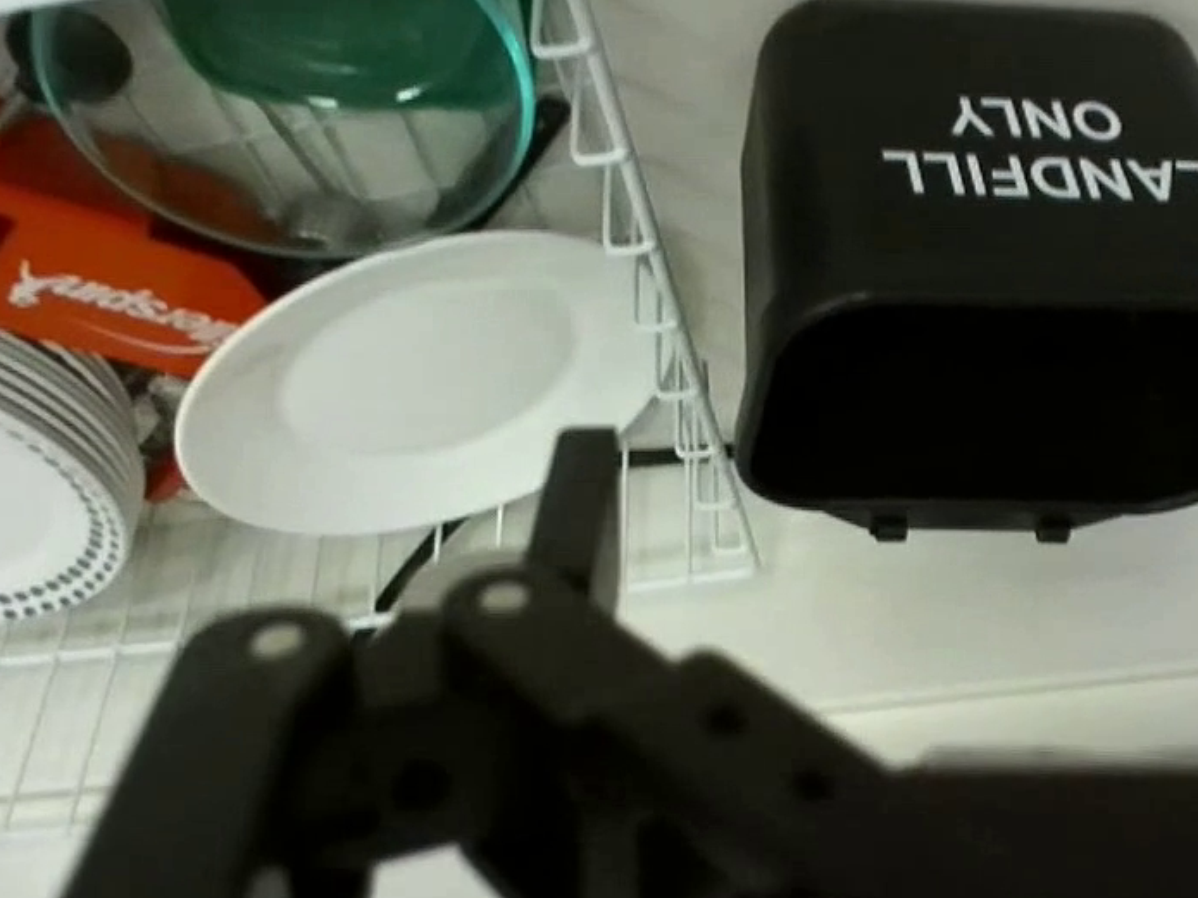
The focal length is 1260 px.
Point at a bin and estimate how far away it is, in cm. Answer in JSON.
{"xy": [1019, 236], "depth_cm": 39.0}
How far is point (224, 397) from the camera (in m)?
0.539
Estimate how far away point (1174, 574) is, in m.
0.663
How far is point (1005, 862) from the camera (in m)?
0.076
